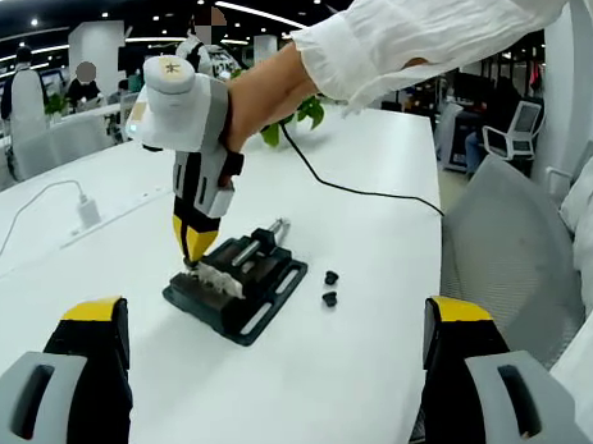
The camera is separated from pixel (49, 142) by 699 mm.
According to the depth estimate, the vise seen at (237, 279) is 292 mm from the camera.
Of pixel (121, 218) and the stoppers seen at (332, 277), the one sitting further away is pixel (121, 218).
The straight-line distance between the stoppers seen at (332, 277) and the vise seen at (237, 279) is 123 mm.
